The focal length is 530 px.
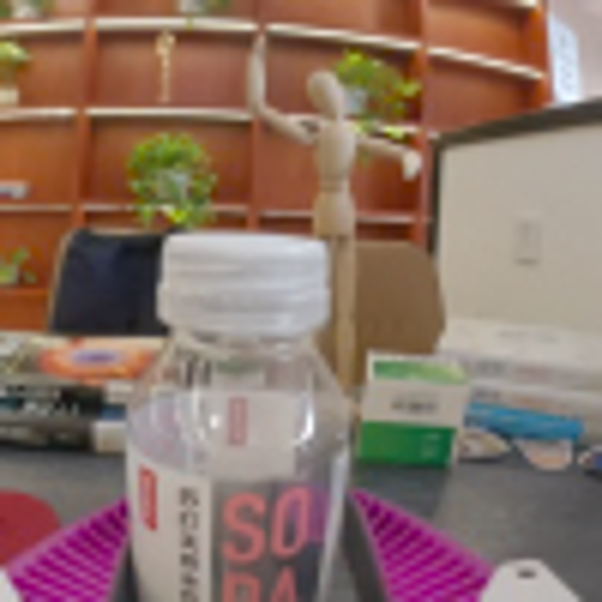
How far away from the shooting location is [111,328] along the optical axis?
0.98m

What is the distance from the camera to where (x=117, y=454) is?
395 millimetres

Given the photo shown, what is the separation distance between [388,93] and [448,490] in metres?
2.18

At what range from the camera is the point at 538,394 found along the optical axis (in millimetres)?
460

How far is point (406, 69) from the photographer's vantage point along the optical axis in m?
2.46

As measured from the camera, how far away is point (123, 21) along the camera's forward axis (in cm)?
204.2

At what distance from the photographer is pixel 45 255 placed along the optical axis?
7.807 feet

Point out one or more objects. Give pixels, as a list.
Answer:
- clear plastic soda bottle [237,496]

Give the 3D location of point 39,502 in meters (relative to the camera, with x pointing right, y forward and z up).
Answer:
(-0.172, 0.304, -0.138)

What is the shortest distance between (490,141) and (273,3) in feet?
5.58

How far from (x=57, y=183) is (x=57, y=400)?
2.22 metres

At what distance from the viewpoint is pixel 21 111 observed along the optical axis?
6.675 ft

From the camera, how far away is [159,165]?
2.10 m

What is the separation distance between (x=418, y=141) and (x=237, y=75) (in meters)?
0.93

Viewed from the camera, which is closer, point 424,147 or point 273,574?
point 273,574

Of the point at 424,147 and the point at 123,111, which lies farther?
the point at 424,147

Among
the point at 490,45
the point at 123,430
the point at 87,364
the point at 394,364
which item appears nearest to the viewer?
the point at 123,430

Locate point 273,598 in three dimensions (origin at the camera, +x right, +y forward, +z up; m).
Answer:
(-0.004, 0.103, -0.066)
